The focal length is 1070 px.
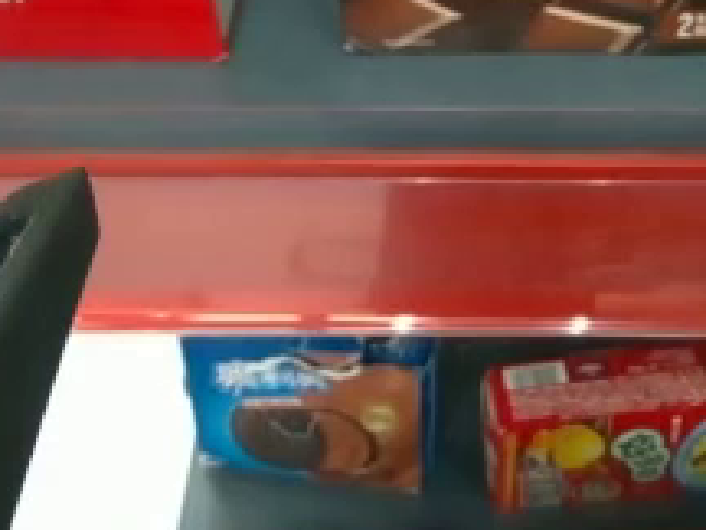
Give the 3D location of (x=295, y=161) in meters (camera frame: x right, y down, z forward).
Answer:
(-0.012, -0.022, 0.228)

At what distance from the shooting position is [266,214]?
0.23 meters

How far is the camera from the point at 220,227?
9.28 inches

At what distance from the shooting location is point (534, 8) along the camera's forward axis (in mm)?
230

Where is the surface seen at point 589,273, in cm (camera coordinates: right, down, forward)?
(5.2, 0.2, 23.3)

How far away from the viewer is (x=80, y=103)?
236 mm

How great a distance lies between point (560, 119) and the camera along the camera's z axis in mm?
228

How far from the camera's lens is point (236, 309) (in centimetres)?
24.7

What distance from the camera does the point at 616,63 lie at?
0.778 ft

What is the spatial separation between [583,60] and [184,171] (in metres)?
0.09

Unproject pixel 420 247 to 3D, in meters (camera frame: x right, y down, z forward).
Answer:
(0.015, -0.004, 0.234)

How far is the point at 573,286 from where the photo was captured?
236mm

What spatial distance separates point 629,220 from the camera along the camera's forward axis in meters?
0.23
